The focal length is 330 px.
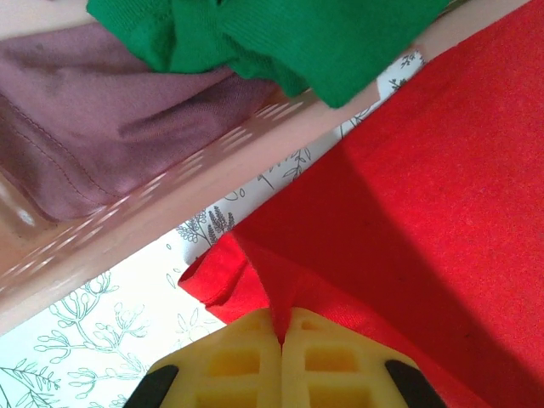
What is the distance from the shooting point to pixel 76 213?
0.122m

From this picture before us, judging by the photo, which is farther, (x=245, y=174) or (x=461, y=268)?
(x=461, y=268)

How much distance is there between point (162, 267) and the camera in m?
0.157

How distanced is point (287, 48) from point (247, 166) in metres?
0.024

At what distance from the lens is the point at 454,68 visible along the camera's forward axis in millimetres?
159

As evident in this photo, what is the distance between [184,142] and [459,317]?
183 mm

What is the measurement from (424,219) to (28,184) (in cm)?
18.2

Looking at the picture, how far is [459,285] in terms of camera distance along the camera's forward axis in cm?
19.0

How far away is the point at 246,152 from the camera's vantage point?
70 millimetres

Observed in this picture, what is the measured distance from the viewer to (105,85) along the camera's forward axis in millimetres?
109

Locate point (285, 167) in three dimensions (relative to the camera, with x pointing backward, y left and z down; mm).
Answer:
(-156, -5, -18)

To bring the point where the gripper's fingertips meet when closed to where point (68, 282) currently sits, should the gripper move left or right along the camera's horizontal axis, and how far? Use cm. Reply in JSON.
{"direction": "left", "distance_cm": 4.7}

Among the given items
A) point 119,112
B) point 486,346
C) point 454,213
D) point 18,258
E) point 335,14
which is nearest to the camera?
point 335,14

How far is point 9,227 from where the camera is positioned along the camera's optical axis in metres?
0.139

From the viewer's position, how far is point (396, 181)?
0.168 meters

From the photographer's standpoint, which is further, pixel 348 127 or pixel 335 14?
pixel 348 127

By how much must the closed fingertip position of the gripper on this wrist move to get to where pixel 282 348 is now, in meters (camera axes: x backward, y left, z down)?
(0.024, 0.000, -0.004)

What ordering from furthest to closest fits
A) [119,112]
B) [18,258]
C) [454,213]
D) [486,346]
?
1. [486,346]
2. [454,213]
3. [18,258]
4. [119,112]

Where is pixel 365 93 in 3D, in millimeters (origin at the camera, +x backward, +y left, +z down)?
(-69, -19, -23)

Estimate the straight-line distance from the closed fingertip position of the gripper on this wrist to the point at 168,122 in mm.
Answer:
77

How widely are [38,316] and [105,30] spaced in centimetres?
13.0

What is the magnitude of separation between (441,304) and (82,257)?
0.187 metres

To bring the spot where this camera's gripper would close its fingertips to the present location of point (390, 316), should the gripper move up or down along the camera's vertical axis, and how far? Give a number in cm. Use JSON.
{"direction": "down", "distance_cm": 2.7}

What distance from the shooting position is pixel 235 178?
0.071 m

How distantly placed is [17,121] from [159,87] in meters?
0.062

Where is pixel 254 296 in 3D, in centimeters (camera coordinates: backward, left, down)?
(-16.4, 1.0, 4.5)

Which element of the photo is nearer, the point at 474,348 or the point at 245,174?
the point at 245,174
